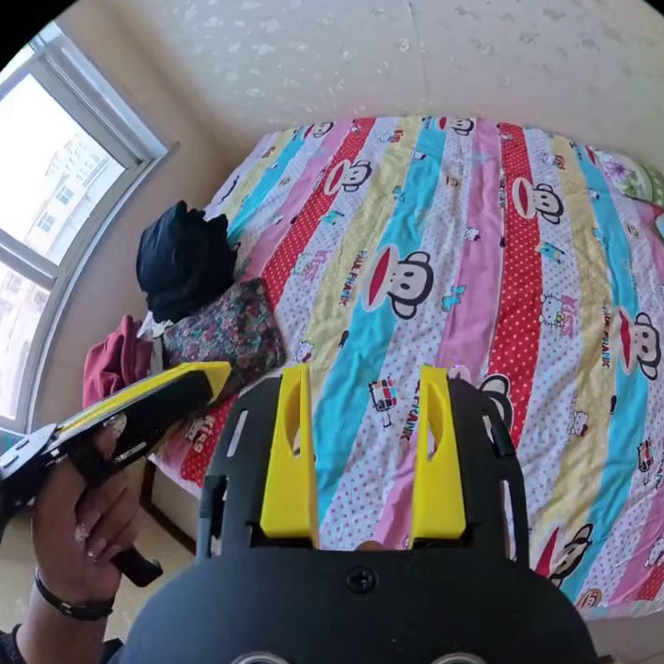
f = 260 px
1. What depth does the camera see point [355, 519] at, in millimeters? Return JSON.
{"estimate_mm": 445}
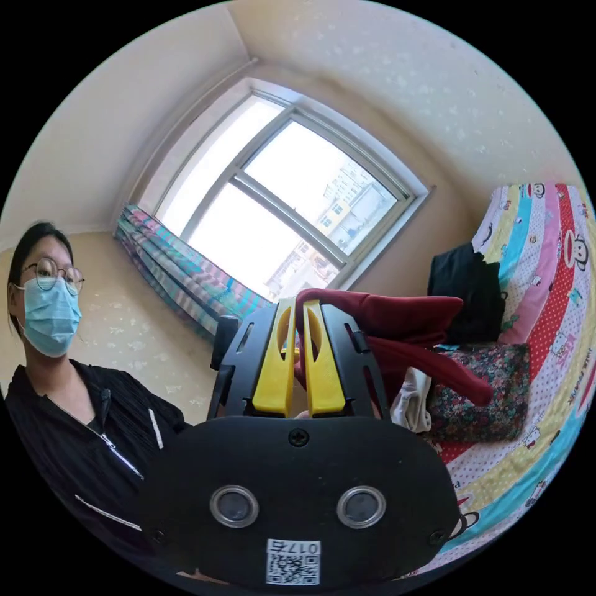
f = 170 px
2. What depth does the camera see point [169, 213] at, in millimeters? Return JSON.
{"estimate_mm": 1438}
